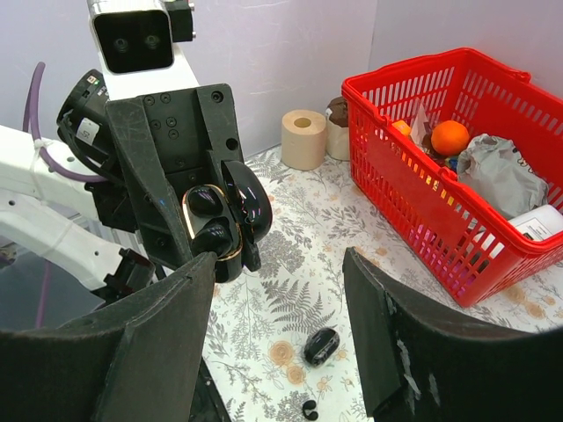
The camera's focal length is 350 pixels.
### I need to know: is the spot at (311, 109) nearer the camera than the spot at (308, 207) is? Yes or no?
no

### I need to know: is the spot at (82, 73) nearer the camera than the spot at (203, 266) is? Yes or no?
no

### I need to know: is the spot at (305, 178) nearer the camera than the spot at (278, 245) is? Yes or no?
no

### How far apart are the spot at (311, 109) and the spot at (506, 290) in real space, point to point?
64.2 centimetres

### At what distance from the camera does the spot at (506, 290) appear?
61.9 centimetres

